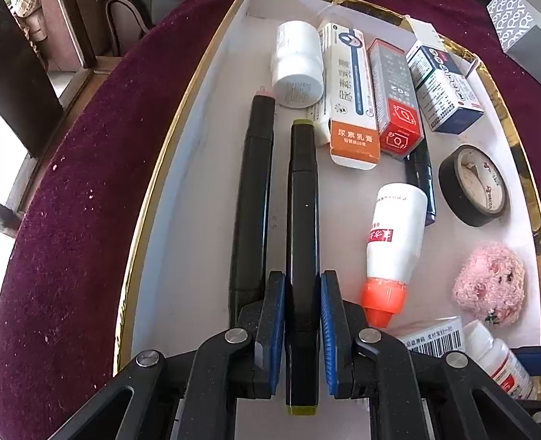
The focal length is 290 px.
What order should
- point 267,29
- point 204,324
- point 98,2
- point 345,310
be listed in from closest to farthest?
point 345,310 → point 204,324 → point 267,29 → point 98,2

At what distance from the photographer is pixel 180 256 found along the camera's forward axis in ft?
0.404

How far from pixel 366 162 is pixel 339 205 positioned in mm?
27

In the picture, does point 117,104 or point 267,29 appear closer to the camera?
point 117,104

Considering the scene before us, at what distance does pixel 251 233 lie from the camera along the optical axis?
0.402ft

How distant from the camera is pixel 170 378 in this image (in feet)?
0.223

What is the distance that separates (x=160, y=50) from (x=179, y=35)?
0.020 metres

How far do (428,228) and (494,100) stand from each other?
14.8 cm

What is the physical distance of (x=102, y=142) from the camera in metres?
0.134

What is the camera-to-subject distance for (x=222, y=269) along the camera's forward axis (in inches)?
4.93

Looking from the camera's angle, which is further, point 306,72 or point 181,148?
point 306,72

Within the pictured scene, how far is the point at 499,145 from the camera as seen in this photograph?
172 millimetres

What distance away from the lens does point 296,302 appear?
0.112m

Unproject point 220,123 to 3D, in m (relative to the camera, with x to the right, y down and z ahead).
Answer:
(-0.028, -0.053, 0.151)

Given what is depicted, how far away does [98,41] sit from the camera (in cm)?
91.4

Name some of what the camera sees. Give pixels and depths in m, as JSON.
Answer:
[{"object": "orange-capped bottle", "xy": [391, 238], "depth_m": 0.123}, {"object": "olive-green cap", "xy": [302, 151], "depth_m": 0.140}, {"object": "white bottle", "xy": [295, 64], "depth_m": 0.141}, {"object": "pink plush", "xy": [490, 282], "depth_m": 0.121}, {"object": "gold-rimmed white tray", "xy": [186, 153], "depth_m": 0.129}]

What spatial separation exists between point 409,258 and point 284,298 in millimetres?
61

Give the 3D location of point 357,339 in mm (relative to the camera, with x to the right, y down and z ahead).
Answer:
(25, 35, 76)
